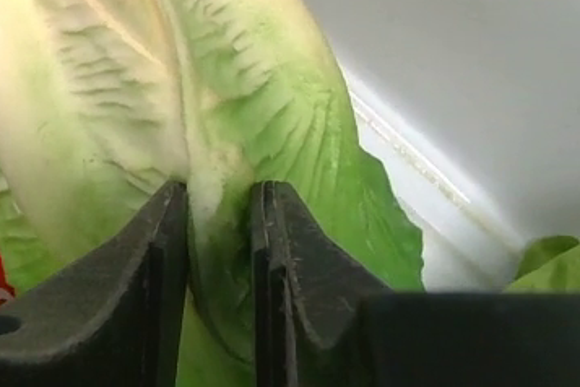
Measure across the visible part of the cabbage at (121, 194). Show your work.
Real size: about 9.4 cm
Opposite edges: (0, 253), (345, 86)
Size in pixels = sqrt((345 - 0)^2 + (253 - 86)^2) = 383 px
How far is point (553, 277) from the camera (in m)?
0.264
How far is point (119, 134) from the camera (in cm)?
15.3
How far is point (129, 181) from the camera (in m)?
0.152
